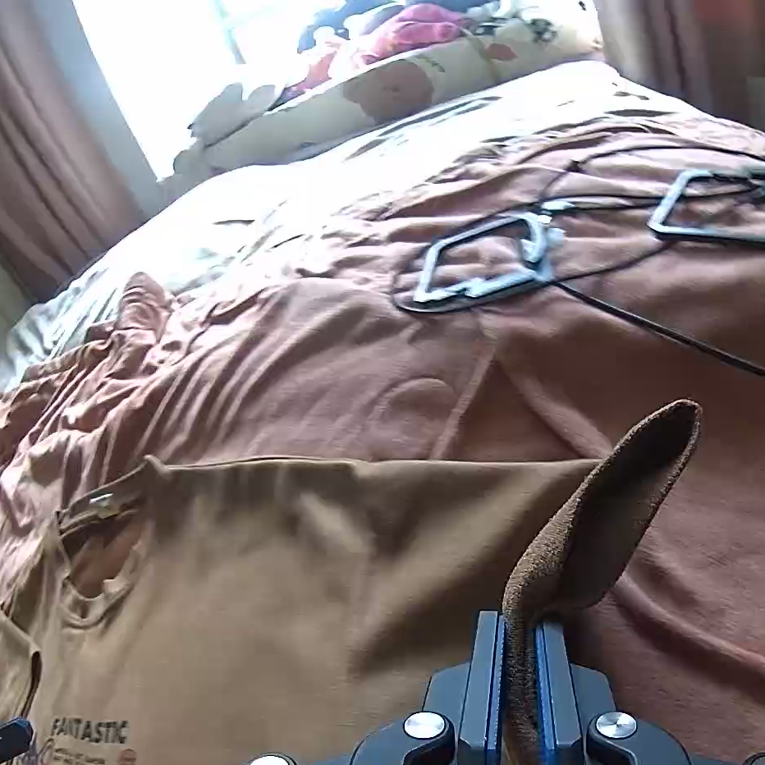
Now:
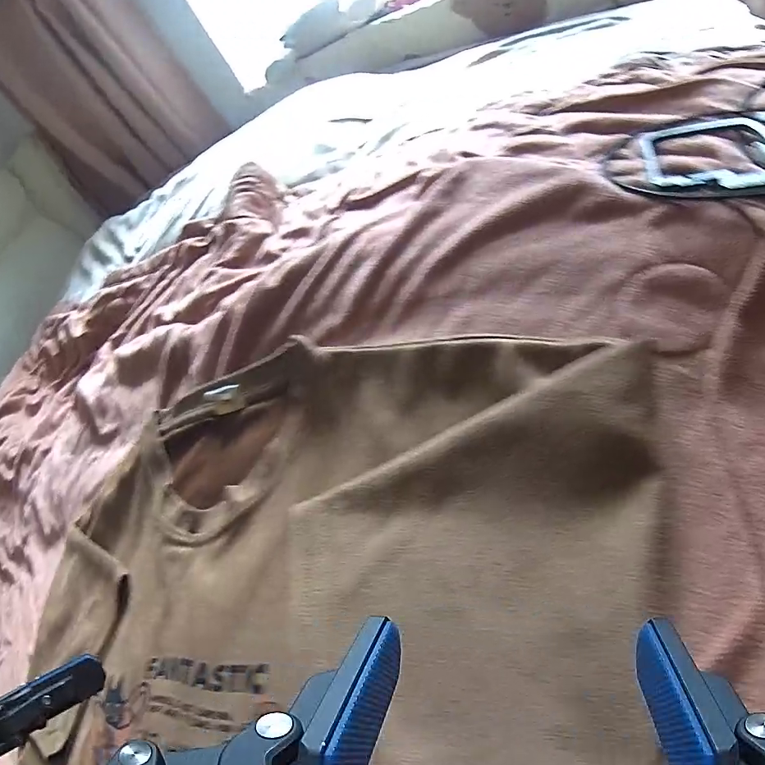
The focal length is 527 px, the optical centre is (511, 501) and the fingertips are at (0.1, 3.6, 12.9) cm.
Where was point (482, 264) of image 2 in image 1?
[282, 389]
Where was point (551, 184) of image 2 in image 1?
[341, 308]
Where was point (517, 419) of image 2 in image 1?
[293, 531]
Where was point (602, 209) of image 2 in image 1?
[373, 330]
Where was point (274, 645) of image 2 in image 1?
[134, 707]
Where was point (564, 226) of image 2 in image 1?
[343, 349]
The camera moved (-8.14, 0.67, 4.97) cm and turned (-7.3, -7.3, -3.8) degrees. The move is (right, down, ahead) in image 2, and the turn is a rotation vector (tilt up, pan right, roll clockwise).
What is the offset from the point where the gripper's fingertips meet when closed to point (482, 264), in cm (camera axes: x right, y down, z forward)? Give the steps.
Same point in image 1: (282, 389)
Lens distortion: too large to triangulate
Estimated depth ≈ 24.4 cm
Right of the camera ≈ -1.5 cm
Down from the camera ≈ -11.8 cm
From the fingertips = (right, down, depth) − fingertips = (-1.5, -11.8, 24.4) − (0.1, 3.6, 12.9) = (-1.6, -15.4, 11.5) cm
If I closed now, would that point be between the fingertips? no
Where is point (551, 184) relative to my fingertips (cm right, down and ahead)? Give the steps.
Same point in image 1: (341, 308)
Lens distortion: too large to triangulate
Estimated depth ≈ 24.4 cm
Right of the camera ≈ 2.1 cm
Down from the camera ≈ -17.0 cm
From the fingertips = (right, down, depth) − fingertips = (2.1, -17.0, 24.4) − (0.1, 3.6, 12.9) = (2.0, -20.6, 11.5) cm
If I closed now, would that point be between the fingertips? no
